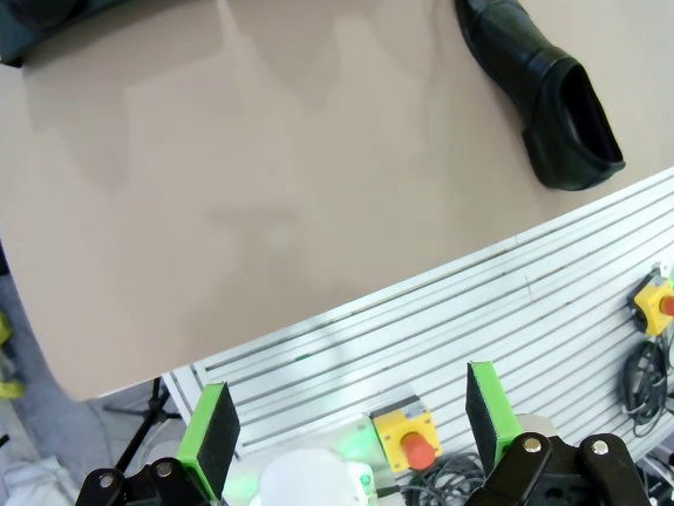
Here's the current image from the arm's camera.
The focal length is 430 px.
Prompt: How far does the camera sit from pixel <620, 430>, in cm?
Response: 65.3 centimetres

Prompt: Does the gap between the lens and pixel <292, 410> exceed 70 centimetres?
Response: no

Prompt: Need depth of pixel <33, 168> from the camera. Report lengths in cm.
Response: 35.3 centimetres

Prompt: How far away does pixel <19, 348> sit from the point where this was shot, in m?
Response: 1.190 metres

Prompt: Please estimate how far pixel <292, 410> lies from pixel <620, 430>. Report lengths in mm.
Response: 637 millimetres

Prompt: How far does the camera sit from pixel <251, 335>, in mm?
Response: 401 millimetres

